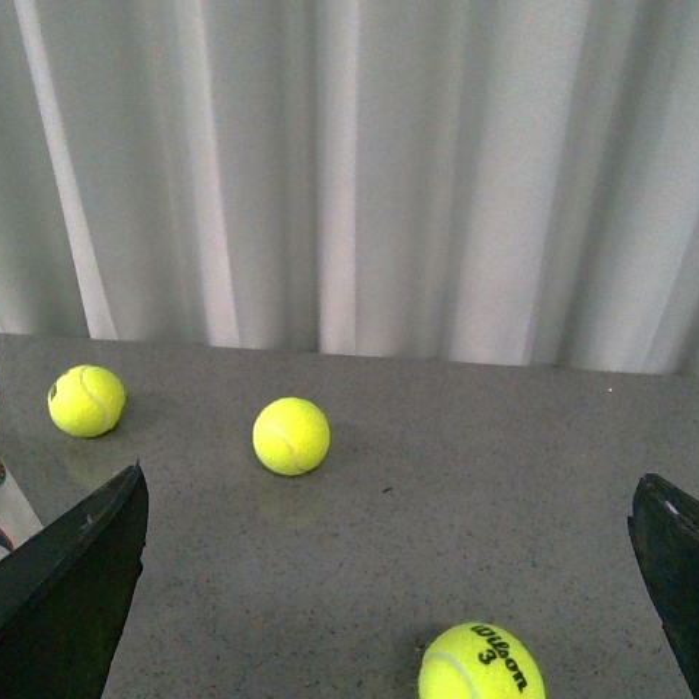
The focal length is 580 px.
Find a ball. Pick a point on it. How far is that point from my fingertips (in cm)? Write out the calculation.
Where the fingertips would meet: pixel (378, 486), depth ≈ 10.0 cm
Ball: pixel (481, 666), depth ≈ 30.9 cm
Ahead = object depth - fingertip depth = 30.9 - 10.0 = 20.9 cm
Right of the fingertips ≈ 7.2 cm
Down from the fingertips ≈ 14.4 cm
Total distance = √(ahead² + right² + down²) = √(20.9² + 7.2² + 14.4²) = 26.4 cm
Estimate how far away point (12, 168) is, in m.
0.663
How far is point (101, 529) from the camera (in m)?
0.082
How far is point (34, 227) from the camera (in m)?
0.707
